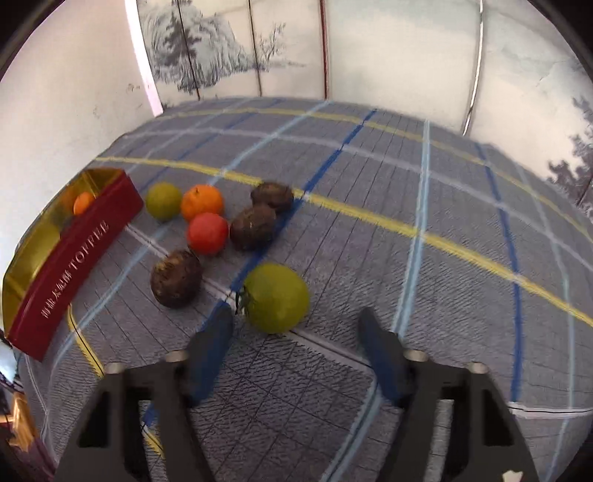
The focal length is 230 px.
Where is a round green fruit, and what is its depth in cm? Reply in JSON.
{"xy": [274, 295], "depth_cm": 10.5}
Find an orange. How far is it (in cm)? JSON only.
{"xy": [202, 198], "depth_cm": 16.6}
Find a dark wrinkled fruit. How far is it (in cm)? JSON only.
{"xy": [176, 278], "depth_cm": 12.6}
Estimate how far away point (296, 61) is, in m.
0.659
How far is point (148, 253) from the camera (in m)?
0.169
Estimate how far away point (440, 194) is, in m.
0.193
